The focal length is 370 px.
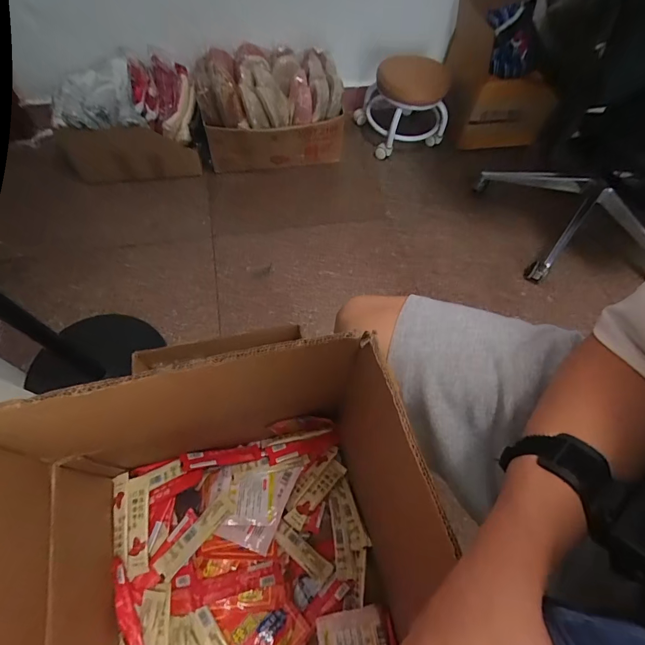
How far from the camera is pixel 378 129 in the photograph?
5.056 feet

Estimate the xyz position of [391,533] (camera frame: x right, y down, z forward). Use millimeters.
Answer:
(110, 339, 590)

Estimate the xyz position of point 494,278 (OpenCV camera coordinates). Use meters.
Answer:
(0.575, -0.149, 1.232)

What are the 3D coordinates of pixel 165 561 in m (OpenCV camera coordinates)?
(-0.237, 0.360, 0.555)

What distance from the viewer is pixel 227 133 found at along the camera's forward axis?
4.114 feet

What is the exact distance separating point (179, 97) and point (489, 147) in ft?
4.147

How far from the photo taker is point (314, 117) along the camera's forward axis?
4.440 ft

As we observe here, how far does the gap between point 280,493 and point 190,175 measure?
46.41 inches

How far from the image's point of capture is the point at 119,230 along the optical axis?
1.223 m

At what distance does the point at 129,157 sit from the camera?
124.3cm

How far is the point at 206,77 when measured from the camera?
115.2 cm

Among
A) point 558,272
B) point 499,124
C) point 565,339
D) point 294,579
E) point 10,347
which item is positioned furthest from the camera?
point 499,124

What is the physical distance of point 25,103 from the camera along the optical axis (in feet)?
4.541

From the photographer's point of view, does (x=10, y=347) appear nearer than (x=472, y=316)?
No

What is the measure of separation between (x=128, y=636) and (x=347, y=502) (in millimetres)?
362

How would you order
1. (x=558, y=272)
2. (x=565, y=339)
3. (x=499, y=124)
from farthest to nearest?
(x=499, y=124) > (x=558, y=272) > (x=565, y=339)

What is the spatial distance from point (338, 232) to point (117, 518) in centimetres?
103.6

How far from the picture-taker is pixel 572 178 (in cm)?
124.3

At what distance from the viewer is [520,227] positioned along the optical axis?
1.330m

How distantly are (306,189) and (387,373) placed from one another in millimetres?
1250

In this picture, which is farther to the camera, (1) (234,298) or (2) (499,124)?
(2) (499,124)

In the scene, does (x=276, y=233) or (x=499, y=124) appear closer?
(x=276, y=233)

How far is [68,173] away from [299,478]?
1.394 metres
